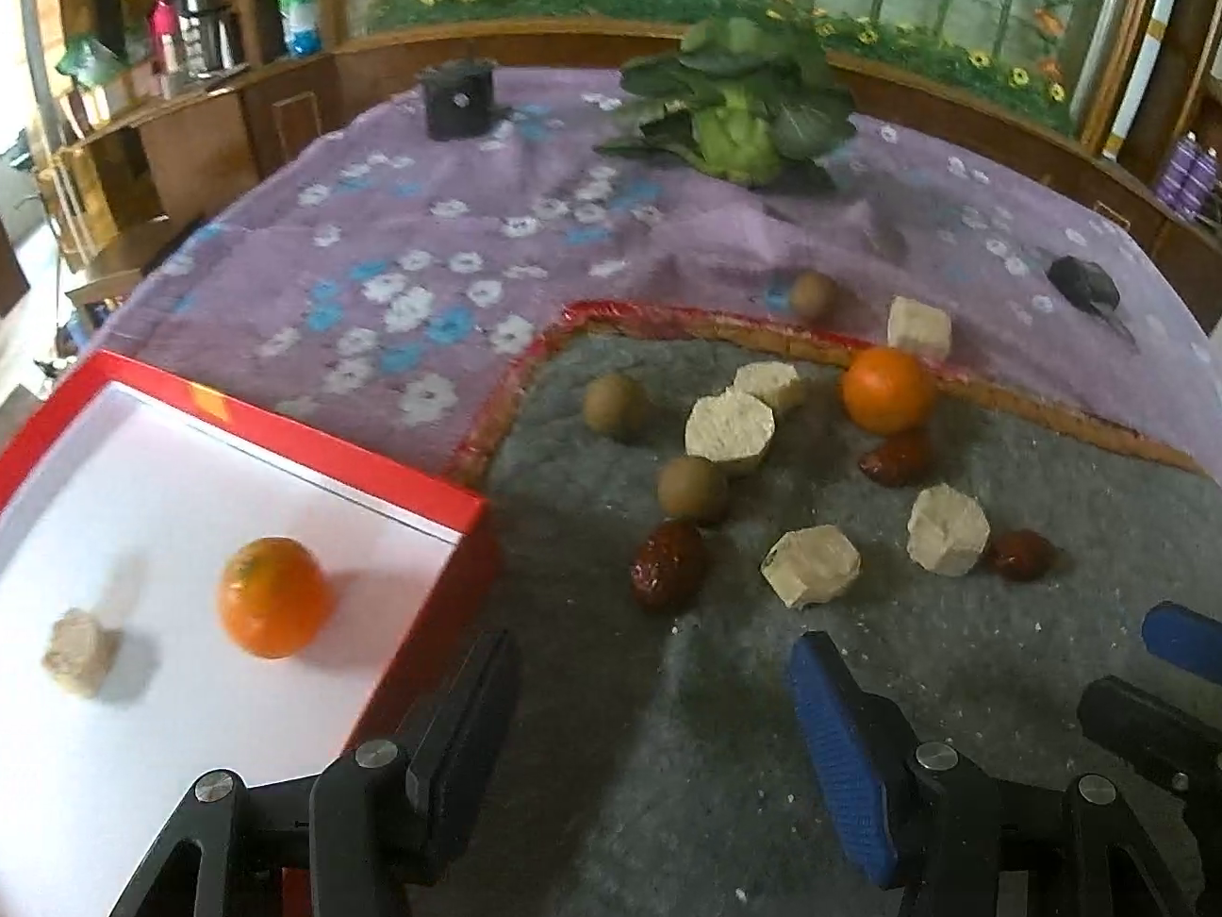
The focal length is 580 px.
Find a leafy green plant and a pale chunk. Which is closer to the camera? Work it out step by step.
Leafy green plant: at (746, 103), depth: about 30.7 cm
Pale chunk: at (814, 563), depth: about 16.5 cm
Depths: 16.5 < 30.7
Answer: pale chunk
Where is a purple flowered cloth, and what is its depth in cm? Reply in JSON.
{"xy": [364, 295], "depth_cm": 25.5}
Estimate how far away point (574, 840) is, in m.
0.125
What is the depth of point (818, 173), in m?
0.369
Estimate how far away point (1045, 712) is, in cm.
15.5
